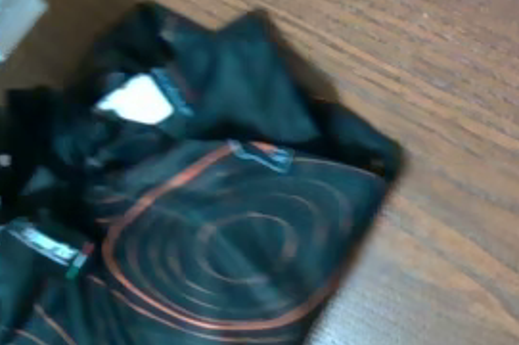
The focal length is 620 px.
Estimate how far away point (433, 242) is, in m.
0.32
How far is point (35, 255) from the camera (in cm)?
35.3
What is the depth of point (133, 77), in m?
0.33
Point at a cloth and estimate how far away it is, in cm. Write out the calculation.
Pixel: (219, 198)
Edge pixels: (48, 167), (321, 311)
Apparent size = sqrt((321 - 48)^2 + (311 - 167)^2) = 309 px
True size ≈ 17.0 cm
Depth = focal length * true size / apparent size = 620 * 17.0 / 309 = 34.1 cm
